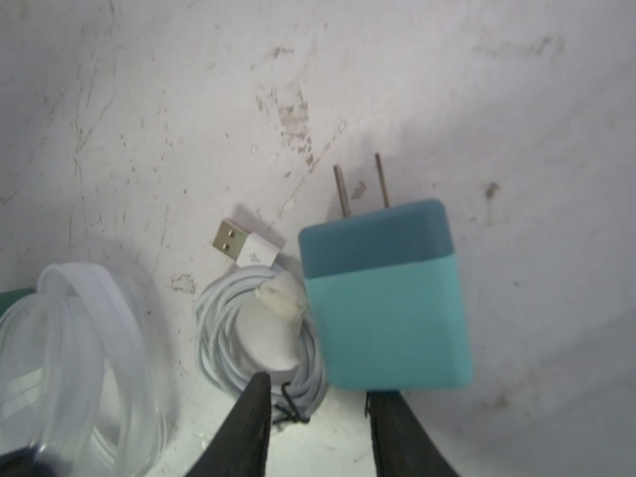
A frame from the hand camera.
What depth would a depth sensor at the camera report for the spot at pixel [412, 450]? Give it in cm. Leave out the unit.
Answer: 6.3
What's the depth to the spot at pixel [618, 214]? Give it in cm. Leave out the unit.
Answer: 7.5
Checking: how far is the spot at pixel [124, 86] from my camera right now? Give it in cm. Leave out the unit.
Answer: 13.0
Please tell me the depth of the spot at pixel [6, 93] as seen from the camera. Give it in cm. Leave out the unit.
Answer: 16.1
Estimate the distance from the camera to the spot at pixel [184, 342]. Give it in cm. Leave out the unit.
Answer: 12.8
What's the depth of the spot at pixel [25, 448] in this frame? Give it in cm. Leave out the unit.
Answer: 8.8
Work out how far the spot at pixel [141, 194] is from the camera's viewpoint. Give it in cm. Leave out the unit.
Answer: 13.1
